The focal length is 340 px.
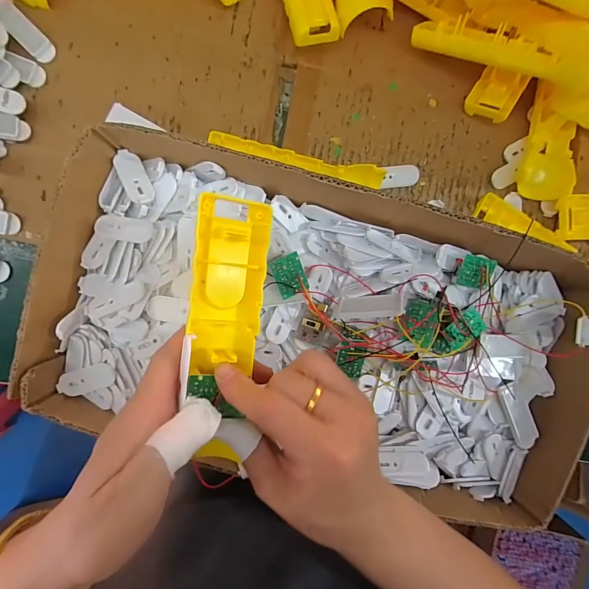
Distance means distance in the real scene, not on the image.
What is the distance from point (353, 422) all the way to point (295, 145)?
265 mm

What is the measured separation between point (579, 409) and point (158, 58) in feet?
1.565

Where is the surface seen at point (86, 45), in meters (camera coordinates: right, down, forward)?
(-0.190, -0.228, 0.317)

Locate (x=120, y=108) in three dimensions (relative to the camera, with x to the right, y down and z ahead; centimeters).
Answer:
(-15.8, -16.9, 31.4)

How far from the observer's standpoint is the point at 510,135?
1.146 feet

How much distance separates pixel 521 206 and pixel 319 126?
0.722ft

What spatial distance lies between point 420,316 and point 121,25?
378mm

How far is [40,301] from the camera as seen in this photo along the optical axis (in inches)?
9.60

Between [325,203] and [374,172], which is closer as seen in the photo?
[325,203]

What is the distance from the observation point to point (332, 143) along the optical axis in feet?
1.103

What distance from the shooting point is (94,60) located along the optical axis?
1.042 ft

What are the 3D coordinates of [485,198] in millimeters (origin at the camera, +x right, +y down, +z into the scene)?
(190, -94, 337)

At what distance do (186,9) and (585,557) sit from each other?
1204mm

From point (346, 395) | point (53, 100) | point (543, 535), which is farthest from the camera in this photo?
point (543, 535)

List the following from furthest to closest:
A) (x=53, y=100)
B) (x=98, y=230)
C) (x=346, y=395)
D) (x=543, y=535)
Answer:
(x=543, y=535)
(x=53, y=100)
(x=98, y=230)
(x=346, y=395)

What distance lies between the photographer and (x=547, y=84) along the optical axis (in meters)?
0.335

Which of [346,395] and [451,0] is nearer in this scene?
[346,395]

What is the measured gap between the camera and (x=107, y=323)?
0.271 metres

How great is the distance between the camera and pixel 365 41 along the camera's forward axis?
0.346 meters

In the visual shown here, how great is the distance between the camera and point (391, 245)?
11.32 inches

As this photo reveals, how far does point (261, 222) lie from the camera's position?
204 millimetres

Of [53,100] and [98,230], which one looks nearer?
[98,230]

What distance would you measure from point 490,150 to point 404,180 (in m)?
0.097
